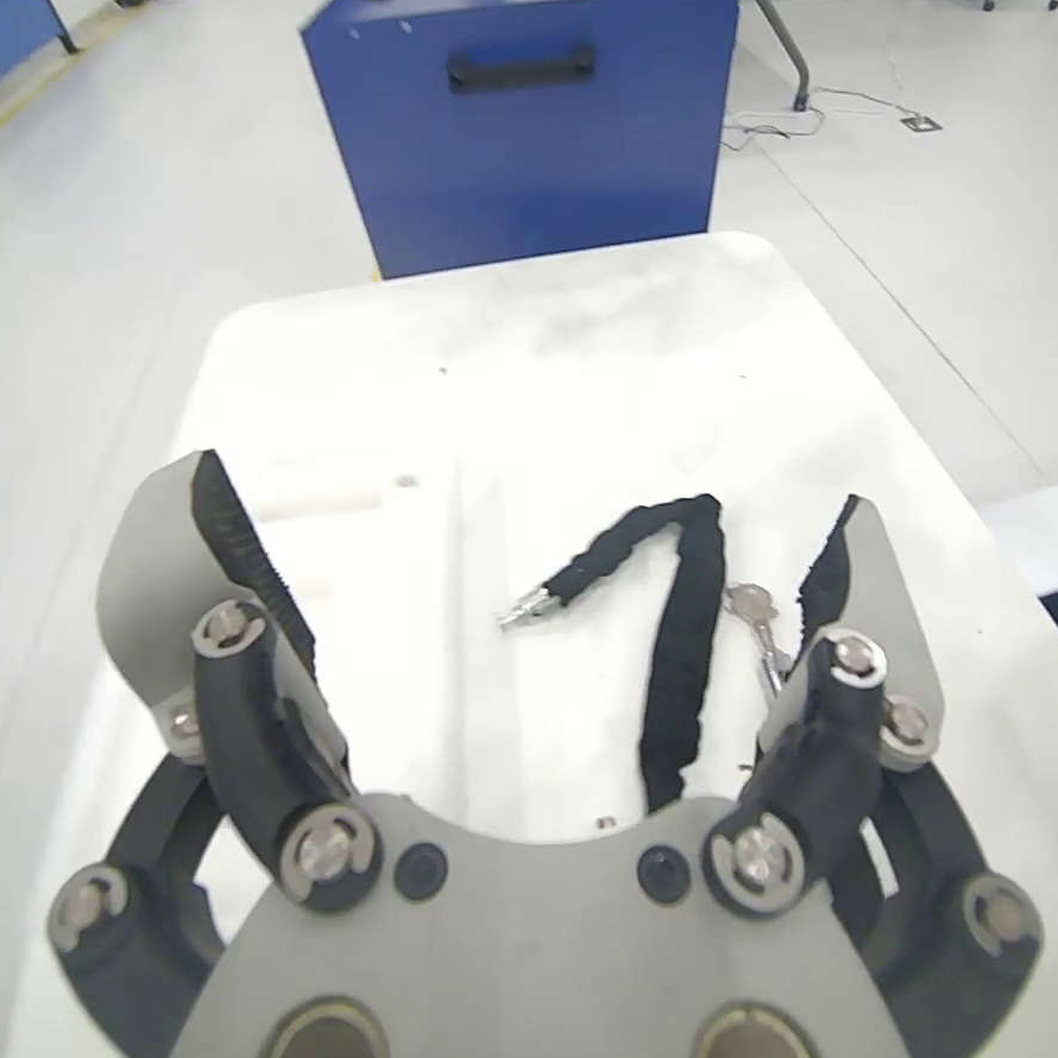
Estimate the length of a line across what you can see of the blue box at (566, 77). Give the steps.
Actual size ≈ 40.2 cm
Edges: (327, 114), (733, 53)
Size in pixels = √((733 − 327)² + (114 − 53)²) = 411 px
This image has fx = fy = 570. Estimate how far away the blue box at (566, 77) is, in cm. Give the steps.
Depth = focal length × actual size / size in pixels = 570 × 40.2 / 411 = 55.8 cm
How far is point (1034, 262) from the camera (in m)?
1.55
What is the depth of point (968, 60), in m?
2.45
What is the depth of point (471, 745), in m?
0.31
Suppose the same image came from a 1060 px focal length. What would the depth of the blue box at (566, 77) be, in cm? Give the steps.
Depth = focal length × actual size / size in pixels = 1060 × 40.2 / 411 = 103.7 cm
